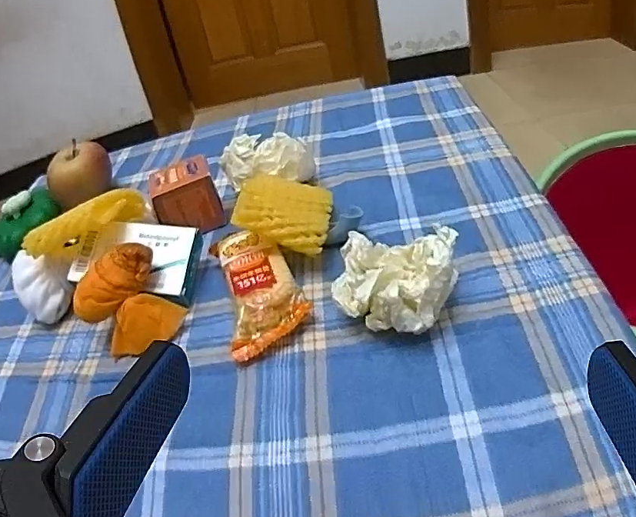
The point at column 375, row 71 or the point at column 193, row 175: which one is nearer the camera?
point at column 193, row 175

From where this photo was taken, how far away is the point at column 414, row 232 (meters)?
0.302

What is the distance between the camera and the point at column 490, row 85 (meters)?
1.665

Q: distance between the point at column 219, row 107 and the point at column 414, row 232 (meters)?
1.955

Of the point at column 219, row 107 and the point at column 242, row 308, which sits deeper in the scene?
point at column 219, row 107

